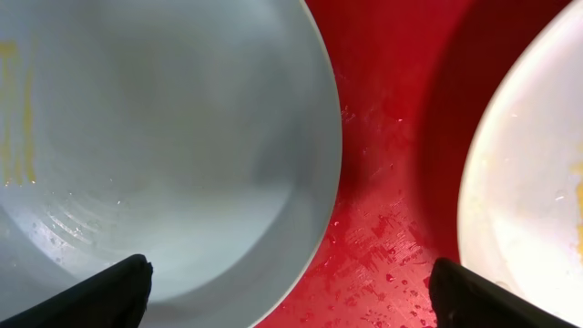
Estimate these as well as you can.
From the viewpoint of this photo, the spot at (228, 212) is 13.2 centimetres away.
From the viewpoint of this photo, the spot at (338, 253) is 13.2 centimetres away.
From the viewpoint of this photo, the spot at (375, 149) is 12.4 centimetres away.
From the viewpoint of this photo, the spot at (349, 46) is 11.9 centimetres away.
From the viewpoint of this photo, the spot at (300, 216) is 12.9 centimetres away.
